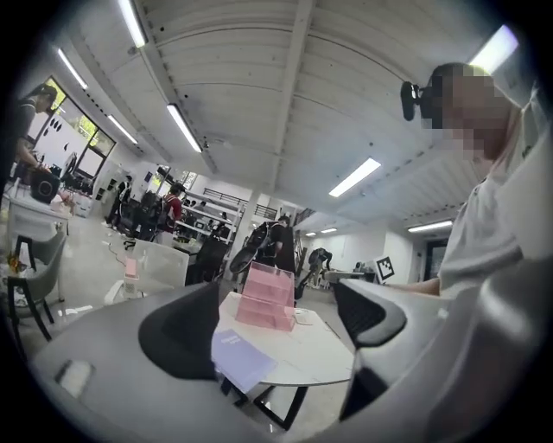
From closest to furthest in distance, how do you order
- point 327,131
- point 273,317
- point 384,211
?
1. point 273,317
2. point 327,131
3. point 384,211

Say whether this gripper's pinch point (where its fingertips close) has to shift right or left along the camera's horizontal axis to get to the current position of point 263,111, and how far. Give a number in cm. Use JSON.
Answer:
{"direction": "left", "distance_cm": 22.1}

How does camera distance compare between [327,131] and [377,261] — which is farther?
[327,131]

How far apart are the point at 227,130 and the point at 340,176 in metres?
2.38

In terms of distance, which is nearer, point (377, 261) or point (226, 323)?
point (377, 261)

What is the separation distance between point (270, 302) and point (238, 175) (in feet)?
12.38

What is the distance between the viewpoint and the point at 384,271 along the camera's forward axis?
0.26 metres

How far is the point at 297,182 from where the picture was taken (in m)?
3.21

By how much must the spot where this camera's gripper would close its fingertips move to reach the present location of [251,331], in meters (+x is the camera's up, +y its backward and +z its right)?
(-0.481, -0.392, -0.136)

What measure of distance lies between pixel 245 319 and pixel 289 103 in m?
1.96

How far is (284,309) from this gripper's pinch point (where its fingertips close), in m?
0.65

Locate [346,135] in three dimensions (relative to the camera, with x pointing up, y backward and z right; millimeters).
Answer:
(1200, -1542, 955)

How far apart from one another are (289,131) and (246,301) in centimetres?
219.1

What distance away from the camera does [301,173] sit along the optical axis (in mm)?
2775

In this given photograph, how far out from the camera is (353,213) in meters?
3.67

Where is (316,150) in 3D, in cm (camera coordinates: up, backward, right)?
(117.5, -202.8, 64.7)

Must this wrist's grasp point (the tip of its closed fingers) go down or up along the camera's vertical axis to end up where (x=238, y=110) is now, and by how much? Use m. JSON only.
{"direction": "up", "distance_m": 1.723}

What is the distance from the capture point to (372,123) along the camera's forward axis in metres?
1.20

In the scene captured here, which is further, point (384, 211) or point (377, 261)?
point (384, 211)

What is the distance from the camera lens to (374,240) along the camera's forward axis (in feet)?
10.57

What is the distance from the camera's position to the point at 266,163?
2823mm

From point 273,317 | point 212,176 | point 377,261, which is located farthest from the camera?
point 212,176

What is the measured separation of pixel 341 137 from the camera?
5.232 feet

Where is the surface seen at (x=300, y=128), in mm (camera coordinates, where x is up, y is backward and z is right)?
(1358, -1694, 319)

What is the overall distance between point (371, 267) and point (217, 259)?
2.18 m

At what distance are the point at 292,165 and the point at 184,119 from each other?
216.2 cm

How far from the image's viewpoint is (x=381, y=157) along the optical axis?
1606 mm
